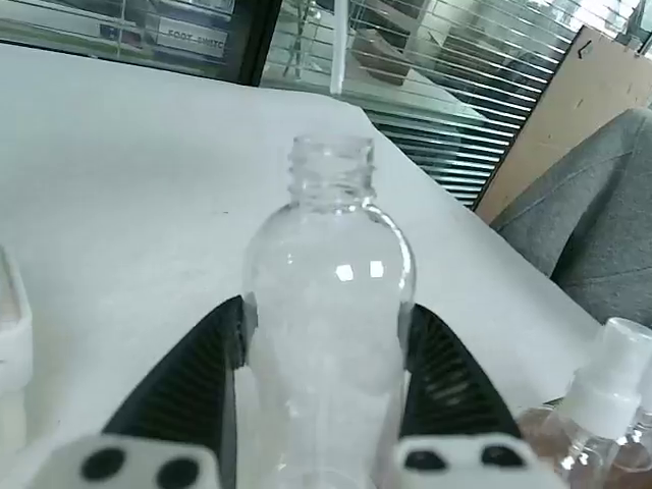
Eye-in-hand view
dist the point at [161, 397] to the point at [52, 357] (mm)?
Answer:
195 millimetres
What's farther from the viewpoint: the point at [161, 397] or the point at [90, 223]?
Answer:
The point at [90, 223]
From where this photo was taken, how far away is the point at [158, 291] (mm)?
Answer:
308 millimetres
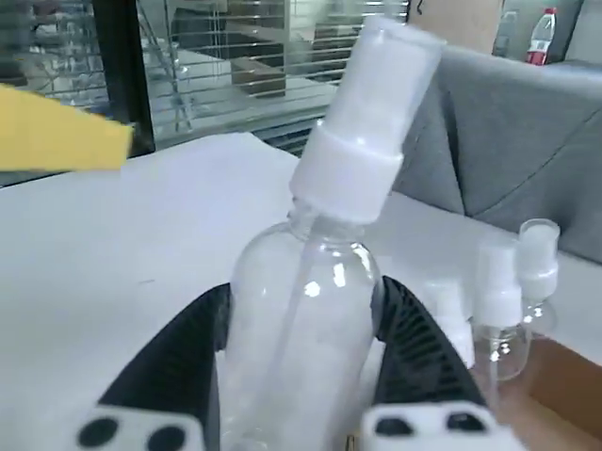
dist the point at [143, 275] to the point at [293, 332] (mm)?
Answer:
335 millimetres
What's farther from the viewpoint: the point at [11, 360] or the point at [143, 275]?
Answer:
The point at [143, 275]
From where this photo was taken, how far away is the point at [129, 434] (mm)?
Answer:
70 millimetres
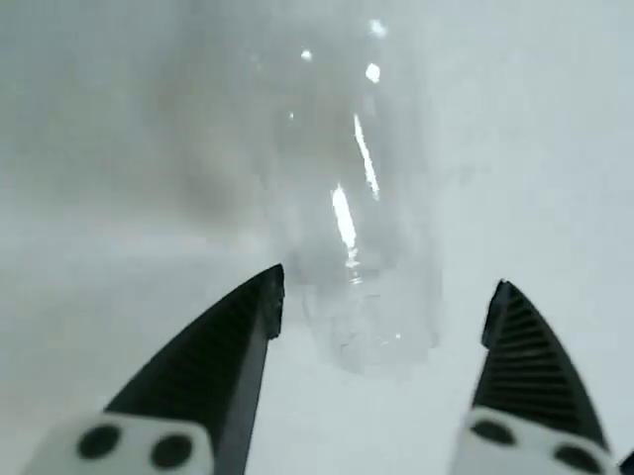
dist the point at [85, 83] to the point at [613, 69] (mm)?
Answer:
183 millimetres
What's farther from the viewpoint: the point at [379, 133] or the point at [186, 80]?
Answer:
The point at [379, 133]
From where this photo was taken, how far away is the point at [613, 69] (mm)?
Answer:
169 millimetres
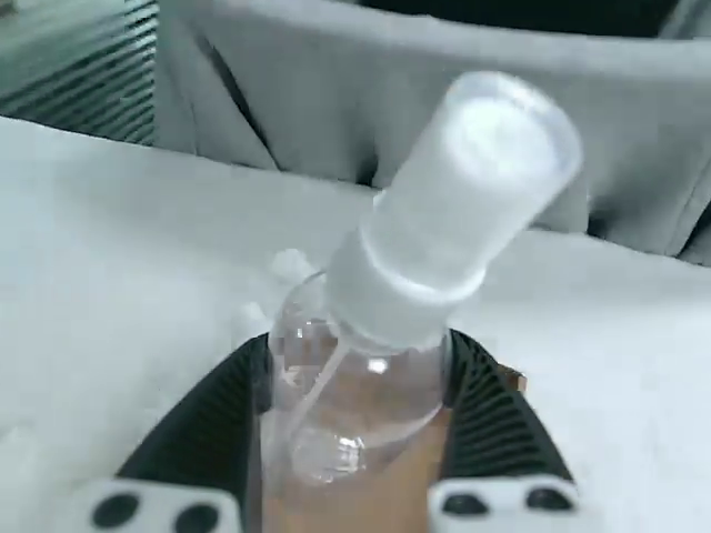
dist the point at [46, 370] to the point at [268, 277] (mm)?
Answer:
174 millimetres
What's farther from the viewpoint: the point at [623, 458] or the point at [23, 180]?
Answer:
The point at [23, 180]
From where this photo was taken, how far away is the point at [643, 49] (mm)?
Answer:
351 millimetres
